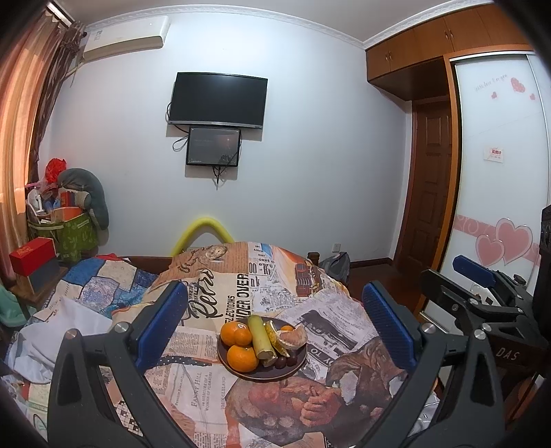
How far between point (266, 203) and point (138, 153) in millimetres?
1134

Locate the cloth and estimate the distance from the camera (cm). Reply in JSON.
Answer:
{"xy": [214, 296], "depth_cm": 62.2}

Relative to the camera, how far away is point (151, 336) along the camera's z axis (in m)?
0.064

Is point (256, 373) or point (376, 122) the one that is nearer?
point (256, 373)

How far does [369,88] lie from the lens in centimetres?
174.1

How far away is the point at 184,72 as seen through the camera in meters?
1.201

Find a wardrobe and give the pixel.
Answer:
(499,165)

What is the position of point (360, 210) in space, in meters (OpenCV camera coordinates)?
(0.859, -0.128, 2.058)

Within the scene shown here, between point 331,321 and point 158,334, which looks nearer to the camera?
point 158,334

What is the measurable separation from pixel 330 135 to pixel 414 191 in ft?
3.839

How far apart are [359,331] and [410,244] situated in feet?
6.630

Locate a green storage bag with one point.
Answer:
(74, 236)

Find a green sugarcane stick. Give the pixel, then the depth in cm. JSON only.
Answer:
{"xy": [260, 335], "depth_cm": 36.9}

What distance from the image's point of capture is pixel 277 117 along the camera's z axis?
1.582m

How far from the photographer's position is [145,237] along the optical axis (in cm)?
149.6

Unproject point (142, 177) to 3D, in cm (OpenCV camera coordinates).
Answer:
(-103.6, -34.8, 138.5)

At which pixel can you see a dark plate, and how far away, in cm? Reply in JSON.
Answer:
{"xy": [293, 369], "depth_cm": 34.3}

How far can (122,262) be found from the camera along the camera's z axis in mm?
899

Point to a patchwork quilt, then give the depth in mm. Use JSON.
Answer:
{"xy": [100, 286], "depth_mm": 688}

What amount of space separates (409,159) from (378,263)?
1.315 metres

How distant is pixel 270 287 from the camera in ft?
2.366

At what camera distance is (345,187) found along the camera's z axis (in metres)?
1.934

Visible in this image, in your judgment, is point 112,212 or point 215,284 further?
point 112,212
